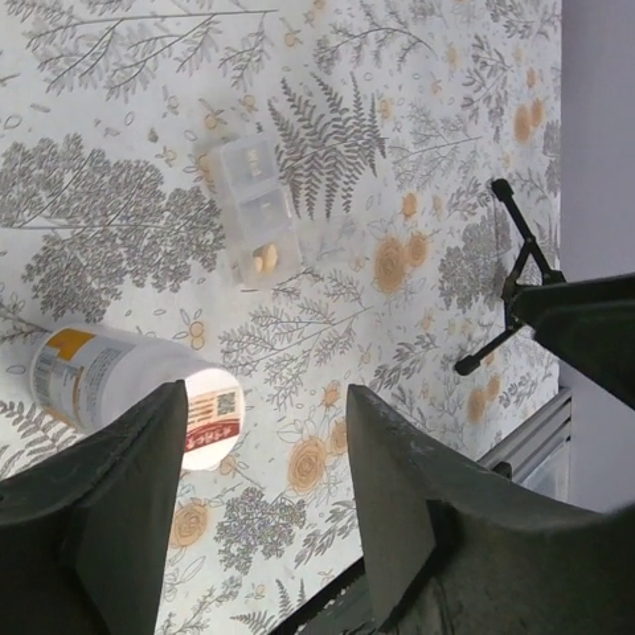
How far does the bottle near x=106, y=377 sit from the gripper fingertips? (Unit: centimetres) Roughly is fine. Tell me briefly.
=> Distance from the fingertips to the bottle near x=106, y=377: 9 cm.
